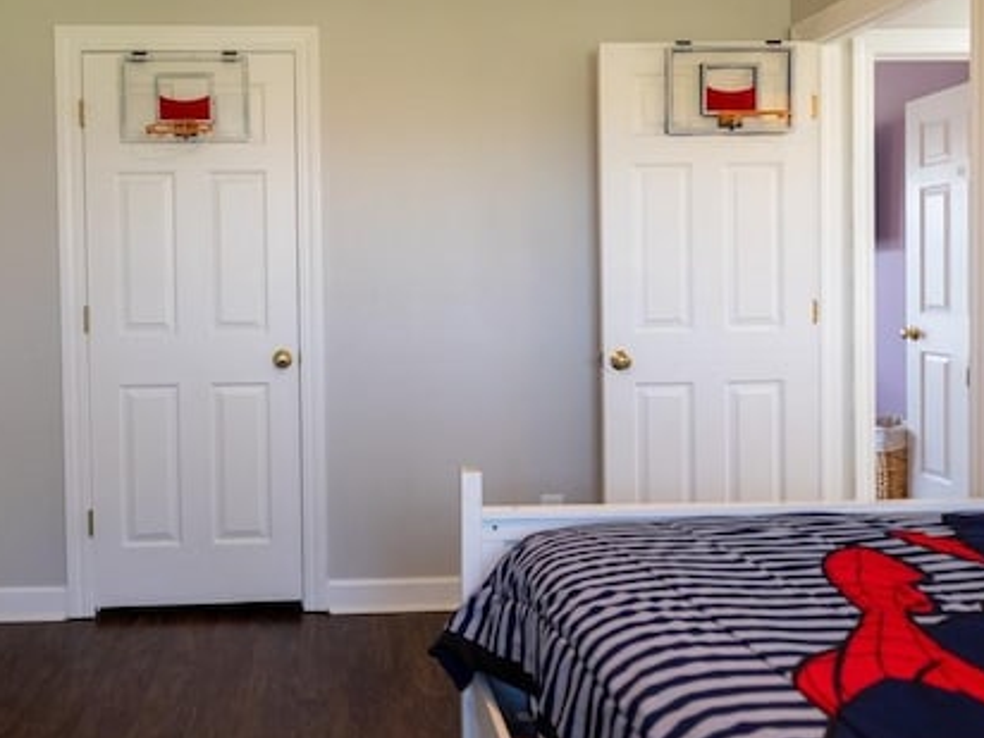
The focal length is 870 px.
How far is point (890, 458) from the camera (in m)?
3.91
